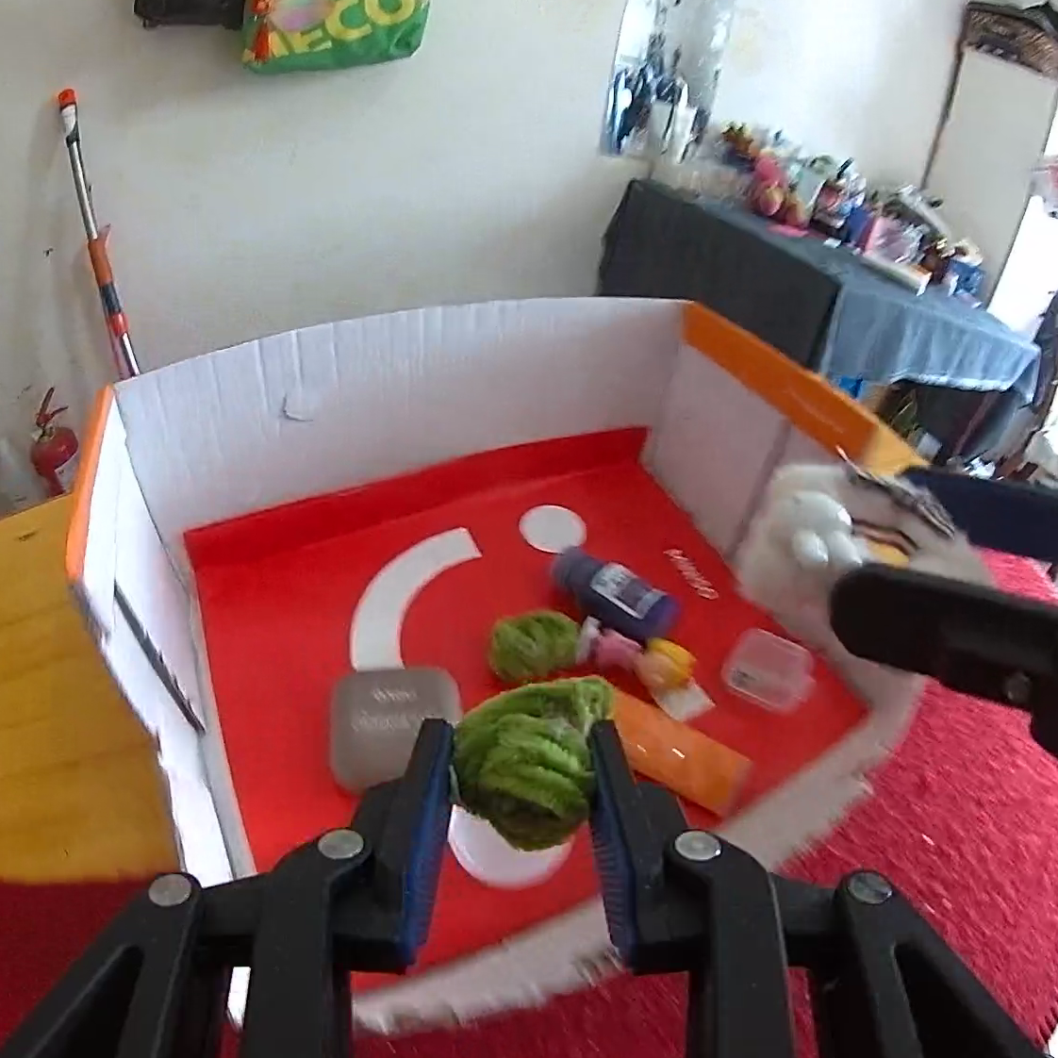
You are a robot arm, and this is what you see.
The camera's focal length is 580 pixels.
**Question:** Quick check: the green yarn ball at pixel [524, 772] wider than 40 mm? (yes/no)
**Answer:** no

